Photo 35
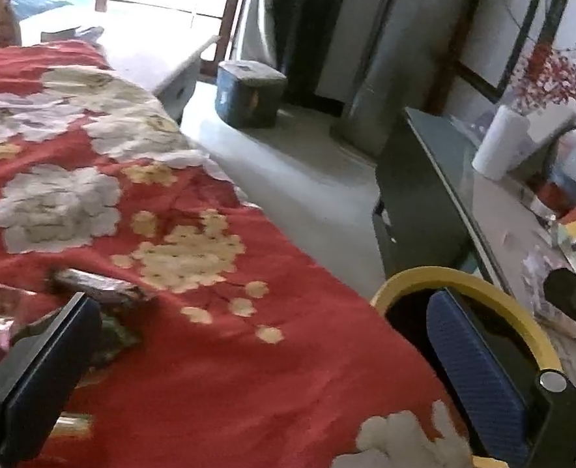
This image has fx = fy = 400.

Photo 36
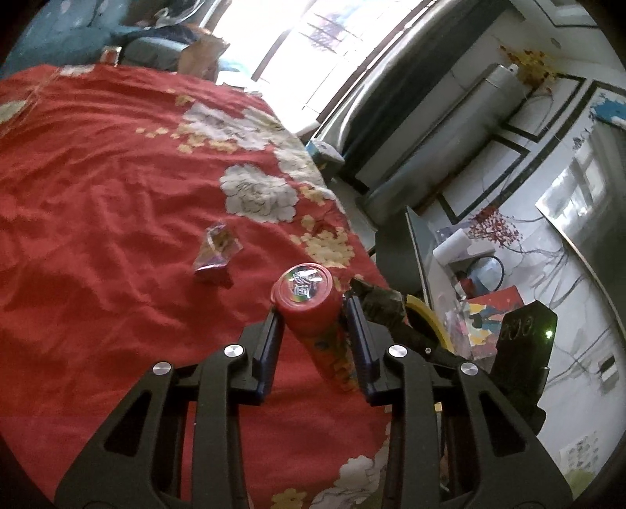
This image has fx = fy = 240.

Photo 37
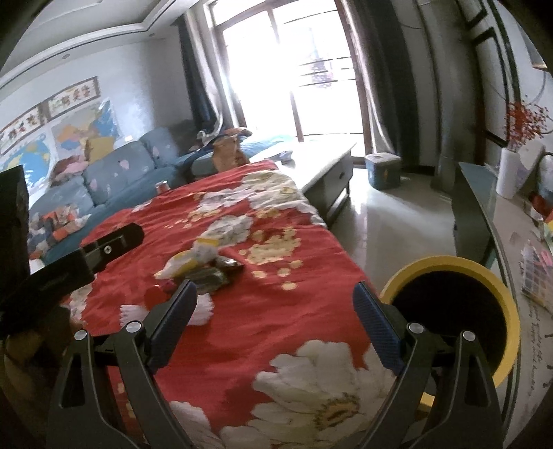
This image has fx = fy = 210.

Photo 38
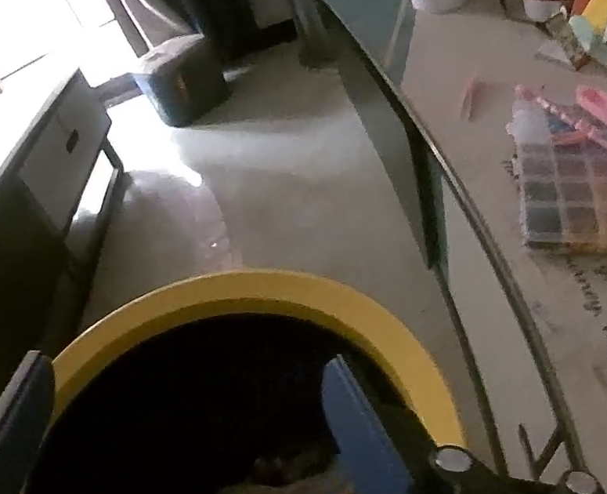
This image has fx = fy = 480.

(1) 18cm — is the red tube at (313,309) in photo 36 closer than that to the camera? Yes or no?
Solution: Yes.
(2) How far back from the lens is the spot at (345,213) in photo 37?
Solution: Somewhere near 141.5cm.
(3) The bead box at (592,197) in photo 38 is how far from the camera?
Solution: I'd estimate 33.4cm.
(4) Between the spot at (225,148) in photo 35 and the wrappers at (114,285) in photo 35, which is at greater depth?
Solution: The spot at (225,148) in photo 35 is more distant.
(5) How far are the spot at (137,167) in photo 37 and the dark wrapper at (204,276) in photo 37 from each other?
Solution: 260.5cm or so.
